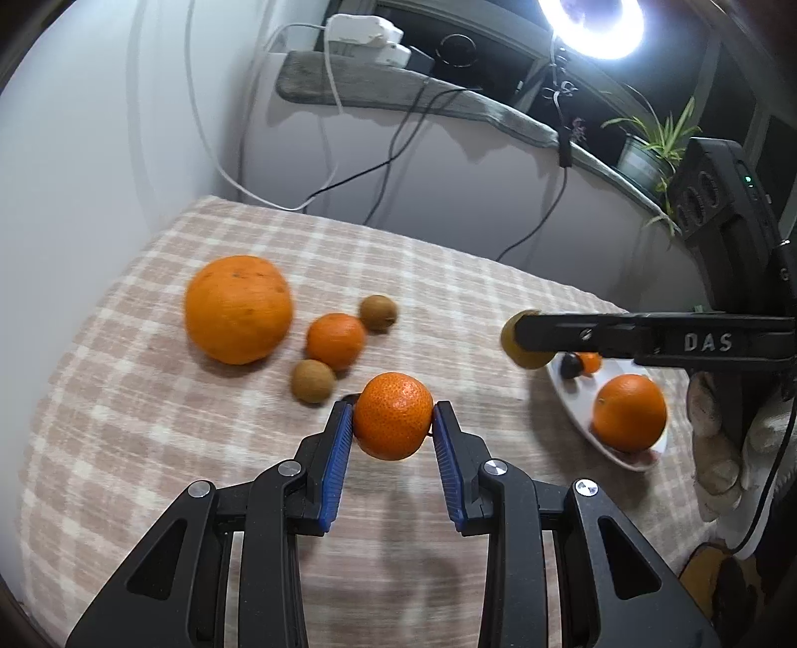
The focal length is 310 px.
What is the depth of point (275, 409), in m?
0.168
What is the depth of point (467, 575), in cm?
12.6
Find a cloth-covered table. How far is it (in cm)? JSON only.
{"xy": [449, 299], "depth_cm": 28.8}
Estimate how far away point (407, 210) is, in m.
0.484
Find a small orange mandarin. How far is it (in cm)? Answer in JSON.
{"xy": [392, 422], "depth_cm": 11.0}
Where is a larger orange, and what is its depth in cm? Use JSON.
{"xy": [629, 412], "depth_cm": 17.7}
